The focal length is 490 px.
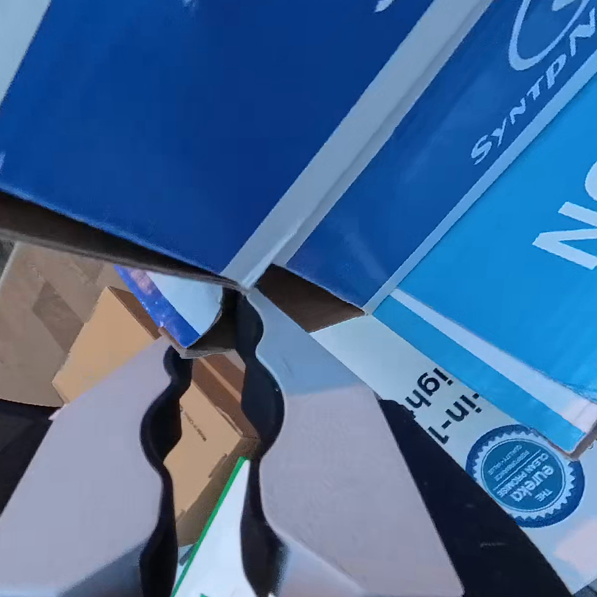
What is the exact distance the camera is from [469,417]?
0.215 metres

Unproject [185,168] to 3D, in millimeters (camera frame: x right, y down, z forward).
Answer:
(-18, -19, 76)

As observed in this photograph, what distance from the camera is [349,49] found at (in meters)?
0.083

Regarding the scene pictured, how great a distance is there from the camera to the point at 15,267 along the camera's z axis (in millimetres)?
2301

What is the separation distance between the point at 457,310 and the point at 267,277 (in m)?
0.057

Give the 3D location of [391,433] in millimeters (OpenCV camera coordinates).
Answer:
(16, 26, 92)

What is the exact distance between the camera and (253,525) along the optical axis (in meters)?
0.072

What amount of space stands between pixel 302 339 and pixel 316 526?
1.95 inches

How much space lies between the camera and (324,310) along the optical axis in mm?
168

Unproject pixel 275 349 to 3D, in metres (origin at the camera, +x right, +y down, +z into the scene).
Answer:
(-0.006, 0.012, 0.110)

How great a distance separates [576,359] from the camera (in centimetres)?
13.8

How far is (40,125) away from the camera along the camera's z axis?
0.057 metres

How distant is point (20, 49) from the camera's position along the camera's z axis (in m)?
0.052

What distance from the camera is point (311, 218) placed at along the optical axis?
0.373 ft
